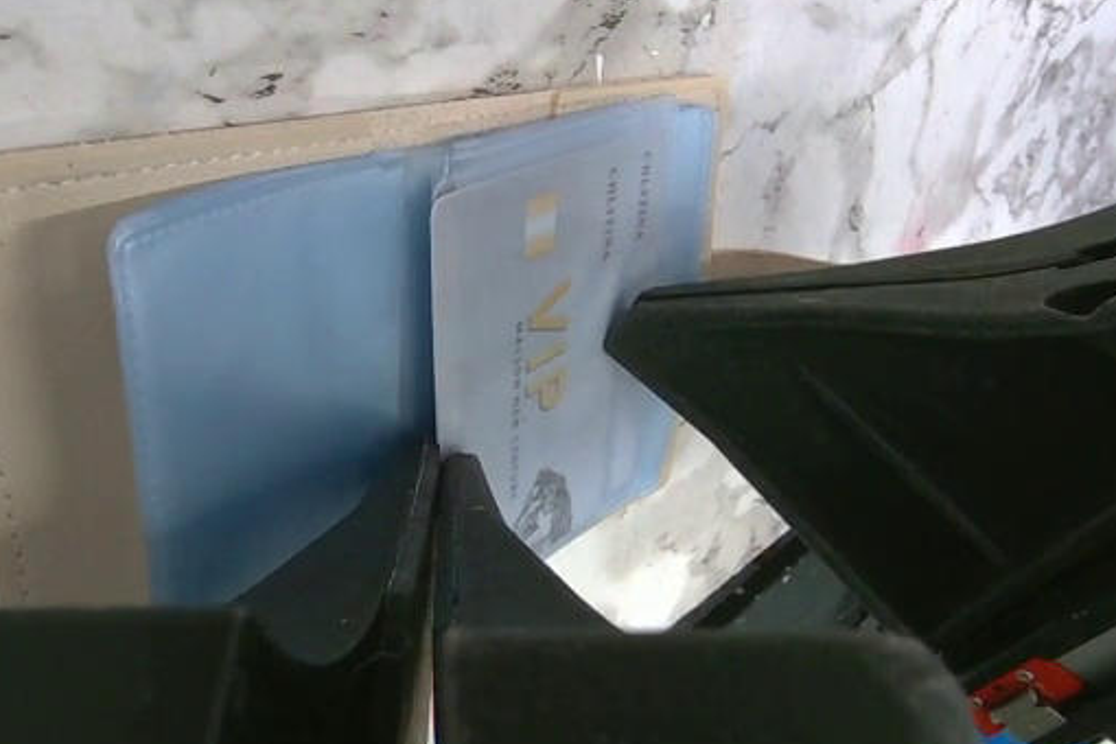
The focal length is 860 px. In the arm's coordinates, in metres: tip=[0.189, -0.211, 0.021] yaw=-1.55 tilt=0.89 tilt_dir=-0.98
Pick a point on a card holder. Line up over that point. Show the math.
Card holder: pixel (7, 379)
Spot straight below the gripper: (397, 454)
Gap right in the image ≈ -0.060 m
Gap up in the image ≈ 0.037 m
Image right, in the arm's axes = (cos(yaw), sin(yaw)) = (cos(-1.55), sin(-1.55)) = (0.021, -1.000)
Image up, in the arm's axes = (-sin(yaw), cos(yaw)) = (1.000, 0.021)
Move = gap right · image right + gap up · image up = -0.060 · (0.021, -1.000) + 0.037 · (1.000, 0.021) = (0.036, 0.061) m
Target = tip + move = (0.189, -0.211) + (0.036, 0.061) = (0.225, -0.150) m
Length of the move = √(0.036² + 0.061²) = 0.071 m
Lined up to begin with (within 0.02 m)? 0.071 ≥ 0.02, so no
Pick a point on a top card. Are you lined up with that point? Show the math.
Top card: pixel (565, 314)
Spot straight below the gripper: (397, 454)
Gap right in the image ≈ 0.034 m
Gap up in the image ≈ 0.020 m
Image right, in the arm's axes = (cos(yaw), sin(yaw)) = (cos(-1.55), sin(-1.55)) = (0.021, -1.000)
Image up, in the arm's axes = (-sin(yaw), cos(yaw)) = (1.000, 0.021)
Move = gap right · image right + gap up · image up = 0.034 · (0.021, -1.000) + 0.020 · (1.000, 0.021) = (0.021, -0.034) m
Target = tip + move = (0.189, -0.211) + (0.021, -0.034) = (0.210, -0.245) m
Length of the move = √(0.021² + (-0.034)²) = 0.040 m
Lined up (within 0.02 m)? 0.040 ≥ 0.02, so no
